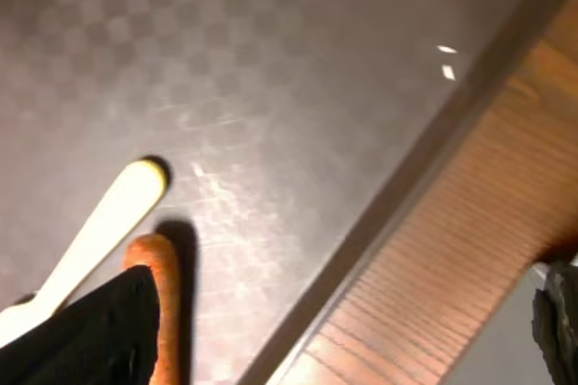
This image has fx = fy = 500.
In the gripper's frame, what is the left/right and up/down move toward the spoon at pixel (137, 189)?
4.1 inches left, then 2.5 inches down.
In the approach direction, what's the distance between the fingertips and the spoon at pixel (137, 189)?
5.6 inches.
